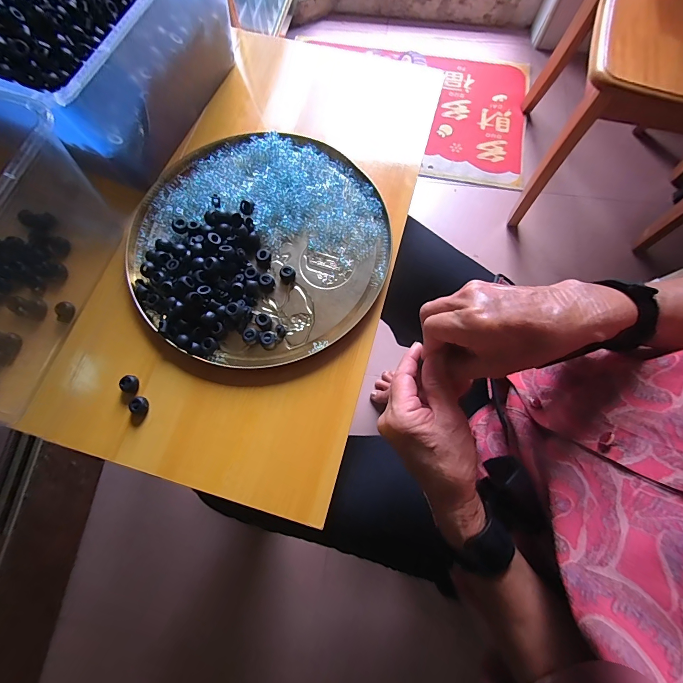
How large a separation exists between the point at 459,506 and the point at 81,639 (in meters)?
1.01

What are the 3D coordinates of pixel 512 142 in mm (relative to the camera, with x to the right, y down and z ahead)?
(534, -624, 1080)

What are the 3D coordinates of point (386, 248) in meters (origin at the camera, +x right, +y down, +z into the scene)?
(0.053, -0.108, 0.402)

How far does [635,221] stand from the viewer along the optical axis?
39.86 inches

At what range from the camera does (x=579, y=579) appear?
238mm

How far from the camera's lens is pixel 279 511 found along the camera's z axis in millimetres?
333

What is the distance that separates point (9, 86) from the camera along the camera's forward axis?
0.29 m

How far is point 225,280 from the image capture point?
0.37 metres

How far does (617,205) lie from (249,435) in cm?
122.6

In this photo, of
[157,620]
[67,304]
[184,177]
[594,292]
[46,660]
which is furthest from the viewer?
[157,620]

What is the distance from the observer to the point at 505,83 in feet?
3.74

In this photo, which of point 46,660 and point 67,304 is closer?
point 67,304

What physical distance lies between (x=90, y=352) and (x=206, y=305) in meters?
0.14

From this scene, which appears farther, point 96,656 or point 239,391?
point 96,656

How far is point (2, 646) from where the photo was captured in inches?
26.52

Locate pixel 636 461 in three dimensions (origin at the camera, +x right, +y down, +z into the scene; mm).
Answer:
(220, 90, 258)

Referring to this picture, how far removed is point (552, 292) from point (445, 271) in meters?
0.27

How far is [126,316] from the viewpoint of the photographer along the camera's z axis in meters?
0.38

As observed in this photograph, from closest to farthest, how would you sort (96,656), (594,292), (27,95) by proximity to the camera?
1. (594,292)
2. (27,95)
3. (96,656)

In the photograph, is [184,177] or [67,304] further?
[184,177]

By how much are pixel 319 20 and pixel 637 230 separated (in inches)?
50.13

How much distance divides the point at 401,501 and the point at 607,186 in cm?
112.7

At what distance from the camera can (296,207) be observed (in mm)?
407
